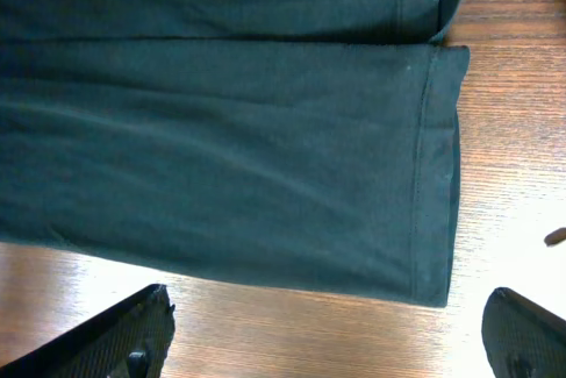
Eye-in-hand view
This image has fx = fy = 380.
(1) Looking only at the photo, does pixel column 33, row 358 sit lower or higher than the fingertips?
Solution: In the photo, pixel column 33, row 358 appears lower than the fingertips.
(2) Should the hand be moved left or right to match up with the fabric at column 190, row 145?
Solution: Left, that's it.
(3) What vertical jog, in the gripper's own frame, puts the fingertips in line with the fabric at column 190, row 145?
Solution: Move 24 mm down.
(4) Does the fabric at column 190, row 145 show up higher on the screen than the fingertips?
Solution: Yes.
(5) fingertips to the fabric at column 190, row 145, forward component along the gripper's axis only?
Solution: Roughly 173 mm.
